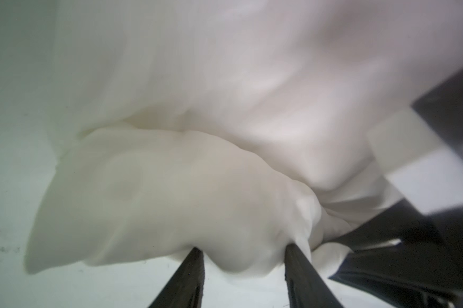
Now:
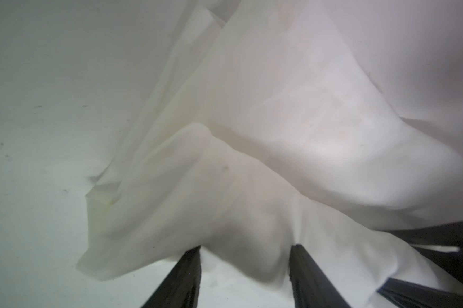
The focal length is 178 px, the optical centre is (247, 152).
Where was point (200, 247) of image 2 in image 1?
on the gripper
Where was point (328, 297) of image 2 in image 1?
on the gripper
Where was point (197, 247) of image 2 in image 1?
on the gripper
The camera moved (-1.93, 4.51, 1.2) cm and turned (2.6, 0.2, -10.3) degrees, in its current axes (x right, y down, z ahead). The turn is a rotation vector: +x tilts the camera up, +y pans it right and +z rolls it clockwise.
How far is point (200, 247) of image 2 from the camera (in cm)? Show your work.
In image 1: it moves with the camera, so can't triangulate
Depth by eye ≈ 9.3 cm
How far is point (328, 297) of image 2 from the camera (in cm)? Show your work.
In image 1: it moves with the camera, so can't triangulate
Depth by eye ≈ 6.0 cm
